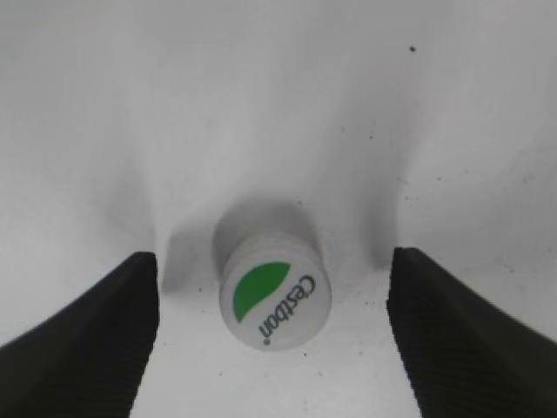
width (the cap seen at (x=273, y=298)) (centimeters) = 2.9
